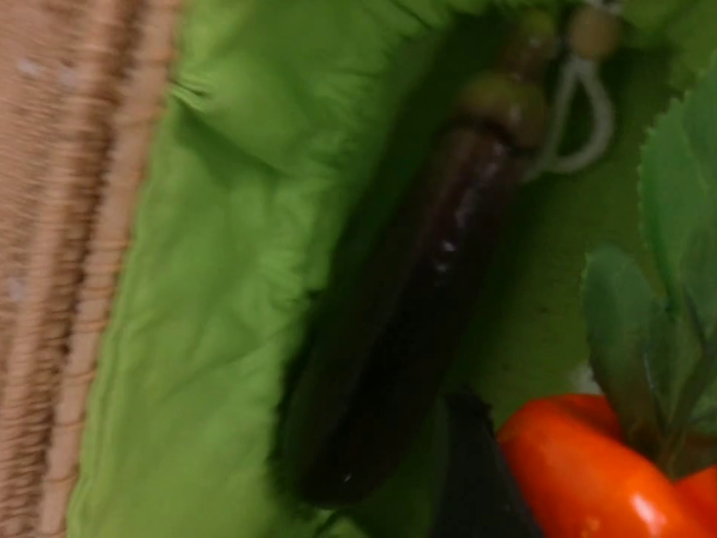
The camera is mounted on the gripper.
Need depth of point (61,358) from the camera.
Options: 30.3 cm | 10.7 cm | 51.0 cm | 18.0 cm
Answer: 18.0 cm
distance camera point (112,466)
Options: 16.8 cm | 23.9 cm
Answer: 16.8 cm
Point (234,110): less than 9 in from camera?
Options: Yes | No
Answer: Yes
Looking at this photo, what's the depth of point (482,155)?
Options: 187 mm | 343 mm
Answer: 187 mm
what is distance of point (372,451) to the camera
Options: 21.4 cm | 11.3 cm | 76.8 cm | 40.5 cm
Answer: 21.4 cm
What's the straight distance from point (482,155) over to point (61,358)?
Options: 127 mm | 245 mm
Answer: 127 mm
